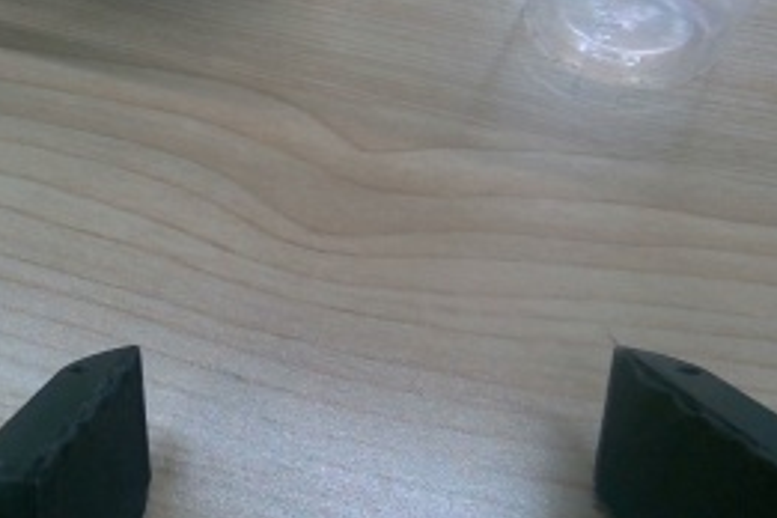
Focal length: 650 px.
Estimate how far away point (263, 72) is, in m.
0.153
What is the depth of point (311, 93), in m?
0.150
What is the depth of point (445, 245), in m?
0.128
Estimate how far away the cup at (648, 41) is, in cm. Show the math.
Actual size ≈ 4.5 cm
Edges: (537, 41), (718, 41)
Apparent size = 718 − 537 = 181 px
Distance = focal length × actual size ÷ apparent size = 650 × 4.5 ÷ 181 = 16.2 cm
